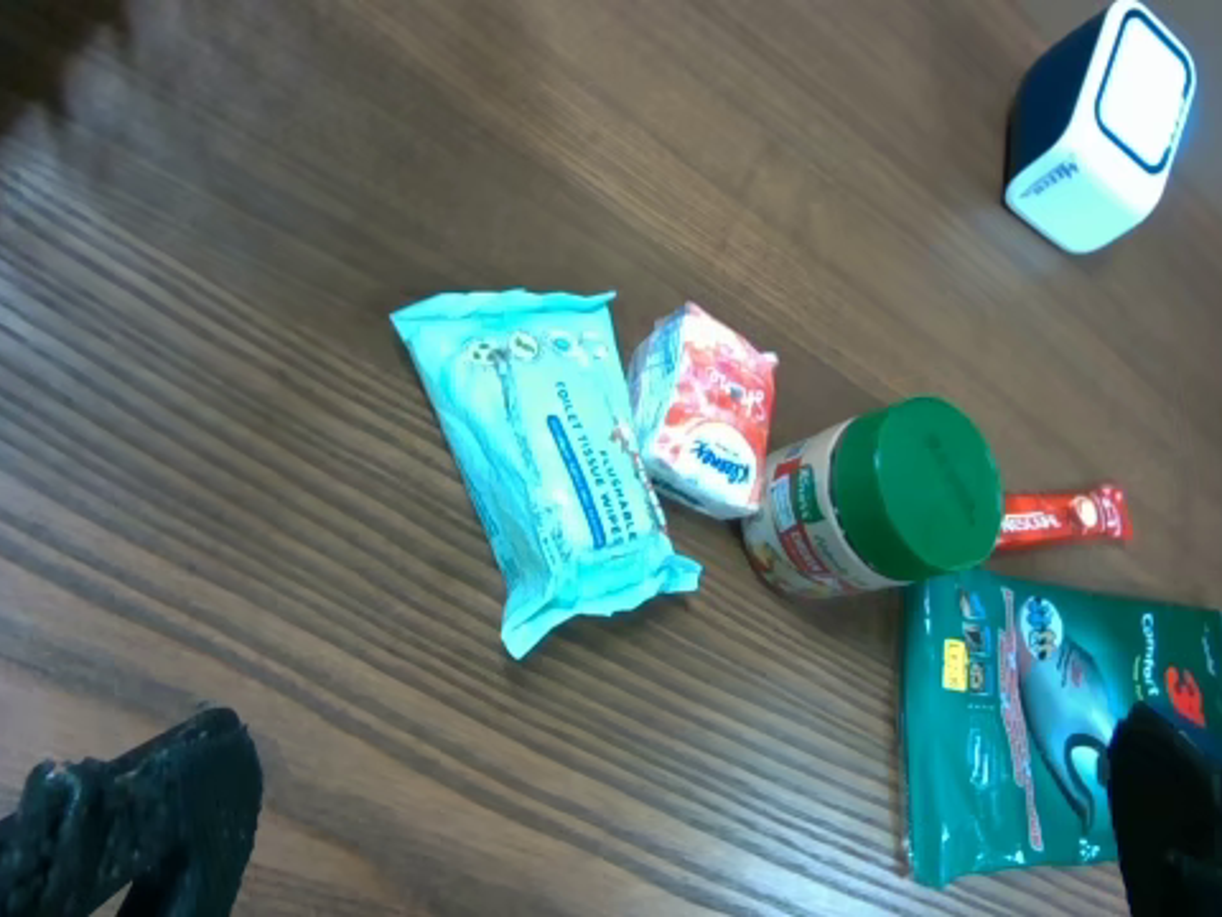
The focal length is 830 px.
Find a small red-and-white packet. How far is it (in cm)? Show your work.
Location: (698, 373)
Endpoints: (683, 502), (712, 316)
Size in pixels = sqrt((712 - 683)**2 + (502 - 316)**2) = 188 px
Physical size ~ 7.5 cm
Depth = focal length * physical size / size in pixels = 830 * 7.5 / 188 = 33.1 cm
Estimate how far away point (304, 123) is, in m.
0.296
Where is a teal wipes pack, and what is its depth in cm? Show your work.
Location: (512, 347)
Endpoints: (497, 294), (608, 614)
Size in pixels = sqrt((608 - 497)**2 + (614 - 294)**2) = 339 px
Physical size ~ 11.9 cm
Depth = focal length * physical size / size in pixels = 830 * 11.9 / 339 = 29.1 cm
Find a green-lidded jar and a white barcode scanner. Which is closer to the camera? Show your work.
Green-lidded jar: pixel (879, 492), depth ~ 28.3 cm
White barcode scanner: pixel (1106, 90), depth ~ 48.5 cm
Compare the depths: 28.3 < 48.5
Closer: green-lidded jar
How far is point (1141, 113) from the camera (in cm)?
49.8
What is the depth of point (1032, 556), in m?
0.450
